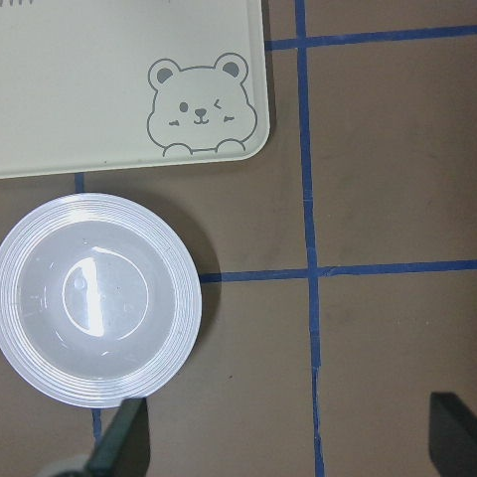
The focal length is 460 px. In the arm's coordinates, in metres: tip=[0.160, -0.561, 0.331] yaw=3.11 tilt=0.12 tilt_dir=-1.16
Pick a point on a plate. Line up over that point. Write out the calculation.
Plate: pixel (95, 288)
Where the gripper would land: (280, 291)
Error right in the image ≈ -0.200 m
Error up in the image ≈ 0.008 m
Image right, in the arm's axes = (cos(yaw), sin(yaw)) = (cos(3.11), sin(3.11)) = (-1.000, 0.032)
Image up, in the arm's axes = (-sin(yaw), cos(yaw)) = (-0.032, -1.000)
Move = error right × image right + error up × image up = -0.200 × (-1.000, 0.032) + 0.008 × (-0.032, -1.000) = (0.200, -0.014) m
Goal = tip + move = (0.160, -0.561) + (0.200, -0.014) = (0.360, -0.575) m
Length of the move = √(0.200² + (-0.014)²) = 0.200 m
Lined up to begin with (within 0.02 m)? 0.200 ≥ 0.02, so no
